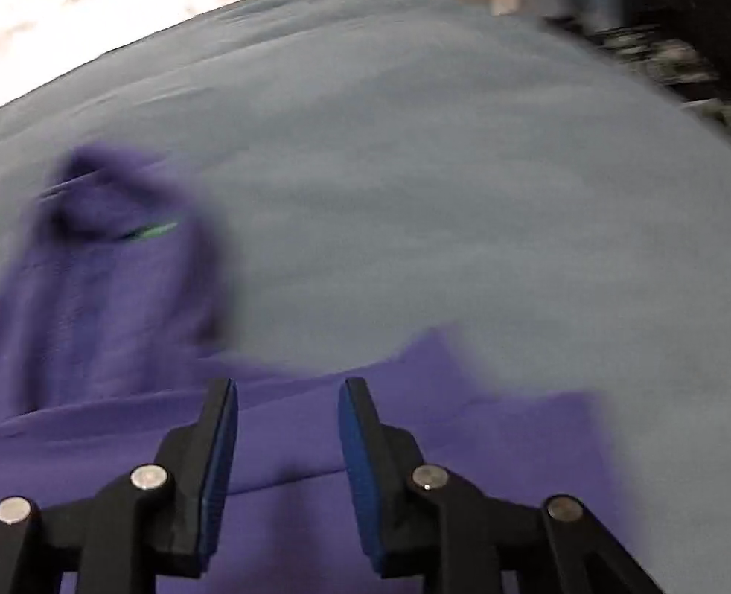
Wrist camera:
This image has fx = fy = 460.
The image puts pixel x=184, y=469 at a depth of 8.1 centimetres.
Pixel x=45, y=476 has a depth from the camera of 17.4 centimetres.
Measured in 3D, the distance from pixel x=391, y=413 to pixel x=184, y=469 is 13.0 centimetres.
